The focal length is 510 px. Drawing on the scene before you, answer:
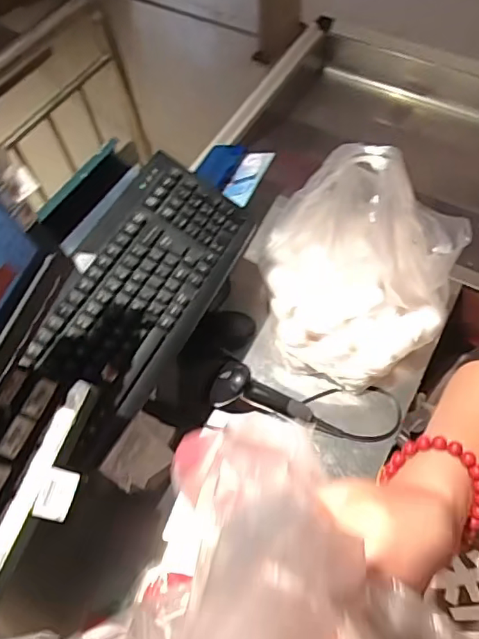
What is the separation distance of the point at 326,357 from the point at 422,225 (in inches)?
8.54

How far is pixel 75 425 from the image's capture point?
47.8cm

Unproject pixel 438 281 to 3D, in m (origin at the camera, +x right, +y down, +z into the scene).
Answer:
(0.272, -0.052, 0.692)

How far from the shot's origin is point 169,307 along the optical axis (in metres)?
0.62

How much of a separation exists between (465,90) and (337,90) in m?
0.30

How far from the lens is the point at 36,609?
2.179 feet

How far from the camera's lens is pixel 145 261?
628 millimetres

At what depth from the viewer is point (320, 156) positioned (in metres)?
1.43

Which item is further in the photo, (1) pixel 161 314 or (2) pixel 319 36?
(2) pixel 319 36

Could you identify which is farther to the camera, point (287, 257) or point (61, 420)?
point (287, 257)

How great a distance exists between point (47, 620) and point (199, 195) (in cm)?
59.0

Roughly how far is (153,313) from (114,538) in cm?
36.0

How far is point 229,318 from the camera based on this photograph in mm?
803

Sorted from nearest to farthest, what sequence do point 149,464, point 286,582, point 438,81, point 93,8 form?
point 286,582, point 149,464, point 438,81, point 93,8

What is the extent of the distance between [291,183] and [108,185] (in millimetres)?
952

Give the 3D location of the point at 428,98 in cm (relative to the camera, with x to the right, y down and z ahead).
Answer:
(44.4, -51.8, 120.0)

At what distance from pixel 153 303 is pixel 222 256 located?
11.3 centimetres

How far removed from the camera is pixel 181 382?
0.77m

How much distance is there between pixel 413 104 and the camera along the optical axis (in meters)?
1.23

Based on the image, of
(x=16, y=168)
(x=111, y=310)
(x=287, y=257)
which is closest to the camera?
(x=16, y=168)

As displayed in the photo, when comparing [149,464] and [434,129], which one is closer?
[149,464]

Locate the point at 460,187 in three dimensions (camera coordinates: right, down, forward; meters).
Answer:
(0.566, -0.338, 1.301)

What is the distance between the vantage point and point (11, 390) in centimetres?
48.6
